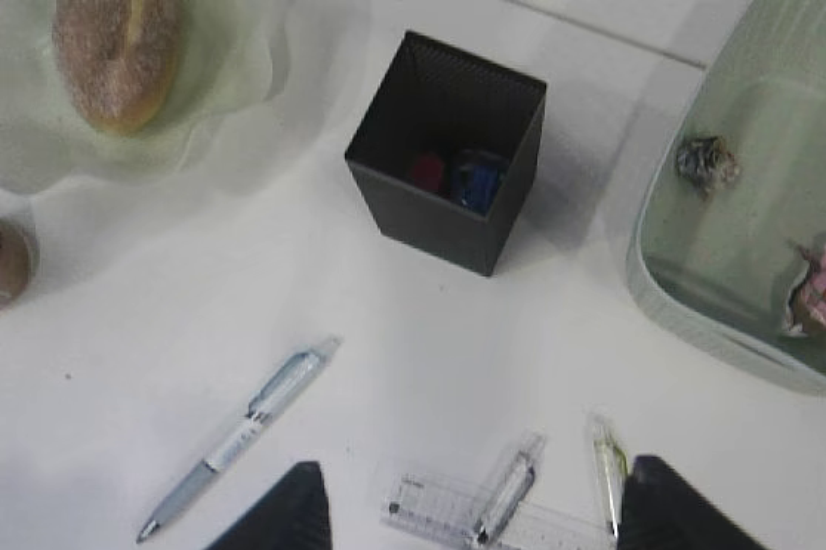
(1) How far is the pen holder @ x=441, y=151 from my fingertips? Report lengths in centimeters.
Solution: 32.9 centimeters
